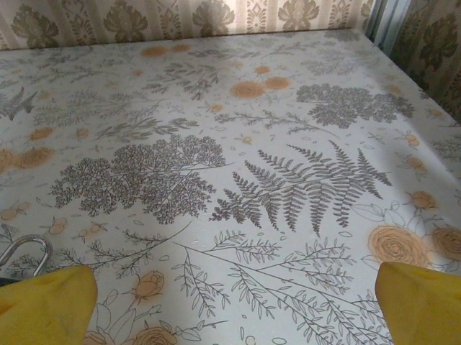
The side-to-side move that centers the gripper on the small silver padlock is fourteen centimetres left.
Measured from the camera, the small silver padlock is twenty-one centimetres away.
